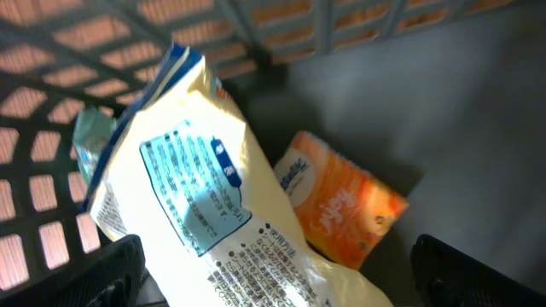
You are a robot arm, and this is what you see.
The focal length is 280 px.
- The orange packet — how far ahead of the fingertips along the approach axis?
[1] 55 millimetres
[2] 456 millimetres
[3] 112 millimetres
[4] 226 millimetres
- [1] 55 millimetres
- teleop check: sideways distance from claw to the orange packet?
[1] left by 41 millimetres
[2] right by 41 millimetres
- [2] right by 41 millimetres
